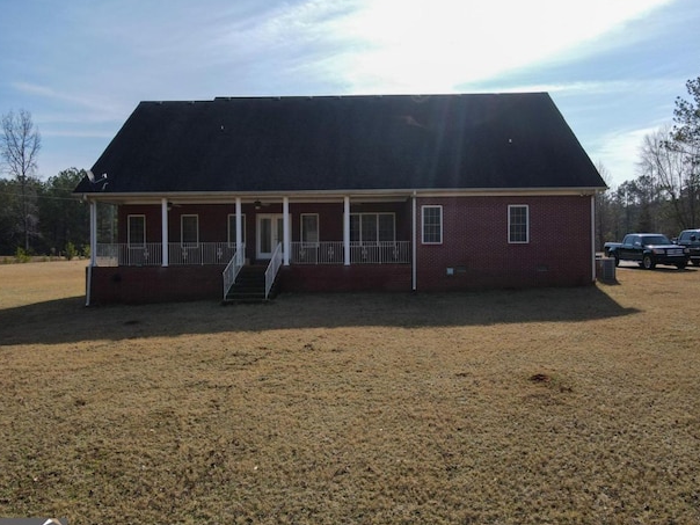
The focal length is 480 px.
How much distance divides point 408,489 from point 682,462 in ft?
8.67

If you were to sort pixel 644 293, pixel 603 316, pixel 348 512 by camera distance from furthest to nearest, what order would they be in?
pixel 644 293 → pixel 603 316 → pixel 348 512

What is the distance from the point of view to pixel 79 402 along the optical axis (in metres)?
6.38

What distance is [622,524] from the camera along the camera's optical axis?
370 centimetres

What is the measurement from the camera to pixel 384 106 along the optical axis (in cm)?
2122

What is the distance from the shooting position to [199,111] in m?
21.2

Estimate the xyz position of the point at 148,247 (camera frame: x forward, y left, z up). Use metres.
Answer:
(18.18, 7.61, 0.57)

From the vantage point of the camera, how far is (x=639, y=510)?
3.85m

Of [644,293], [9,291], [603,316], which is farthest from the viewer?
[9,291]

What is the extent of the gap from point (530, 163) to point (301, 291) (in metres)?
9.73

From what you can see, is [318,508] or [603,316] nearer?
[318,508]

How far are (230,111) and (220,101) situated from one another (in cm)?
93

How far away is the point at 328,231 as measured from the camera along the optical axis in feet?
64.3

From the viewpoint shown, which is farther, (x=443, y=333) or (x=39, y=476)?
(x=443, y=333)

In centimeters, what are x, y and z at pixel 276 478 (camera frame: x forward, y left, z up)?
(446, 69, -202)

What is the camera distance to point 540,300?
14.5 metres

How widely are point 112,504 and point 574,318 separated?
10.7 m

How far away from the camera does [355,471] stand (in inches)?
178

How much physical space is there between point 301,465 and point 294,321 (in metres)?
7.53

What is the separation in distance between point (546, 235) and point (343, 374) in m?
12.6

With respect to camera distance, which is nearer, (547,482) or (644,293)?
(547,482)

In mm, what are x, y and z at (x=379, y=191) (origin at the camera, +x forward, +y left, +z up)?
(17050, -1055, 2521)

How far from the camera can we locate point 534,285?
56.5ft
